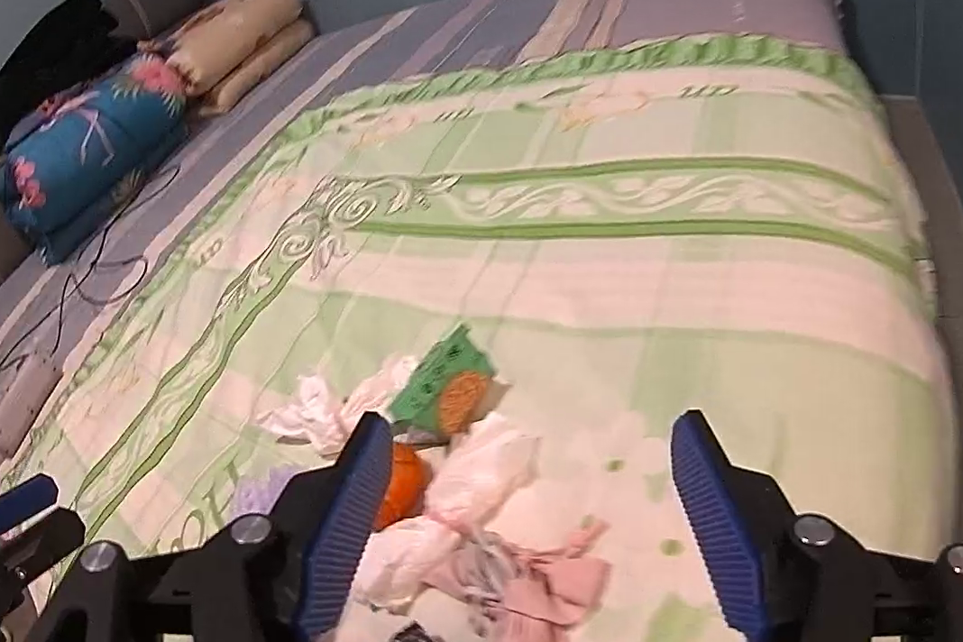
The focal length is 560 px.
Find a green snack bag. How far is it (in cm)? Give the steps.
Position in the image: (442, 398)
Edge pixels: (420, 429), (476, 346)
Size in the image = √((476 - 420)² + (429 - 346)²) = 100 px
True size ≈ 6.8 cm
Distance from the camera = focal length × true size / size in the image = 560 × 6.8 / 100 = 38.1 cm
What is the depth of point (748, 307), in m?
0.352
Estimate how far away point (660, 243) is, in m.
0.429
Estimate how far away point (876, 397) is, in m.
0.283
